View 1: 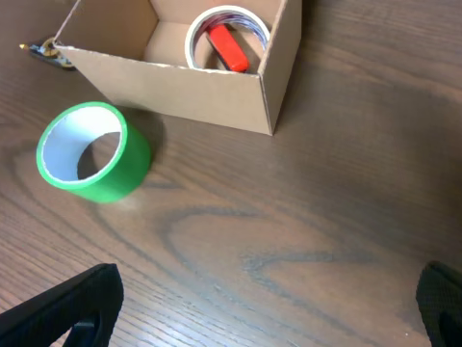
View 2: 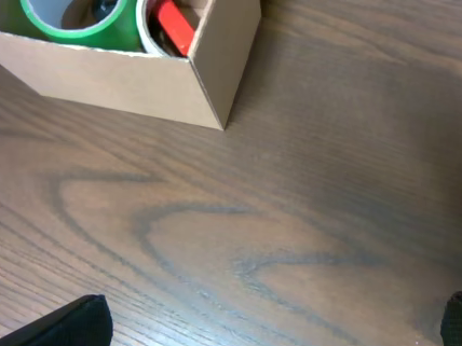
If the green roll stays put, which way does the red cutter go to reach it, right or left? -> left
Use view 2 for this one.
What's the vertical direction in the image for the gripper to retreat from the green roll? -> down
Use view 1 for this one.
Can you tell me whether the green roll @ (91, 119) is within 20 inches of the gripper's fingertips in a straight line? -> yes
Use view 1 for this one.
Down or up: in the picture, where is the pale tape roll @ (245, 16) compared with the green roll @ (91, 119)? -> up
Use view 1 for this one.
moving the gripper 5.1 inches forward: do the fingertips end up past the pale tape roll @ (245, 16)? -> no
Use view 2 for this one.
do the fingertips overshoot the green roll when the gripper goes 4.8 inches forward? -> no
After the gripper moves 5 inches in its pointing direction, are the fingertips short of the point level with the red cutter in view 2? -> yes
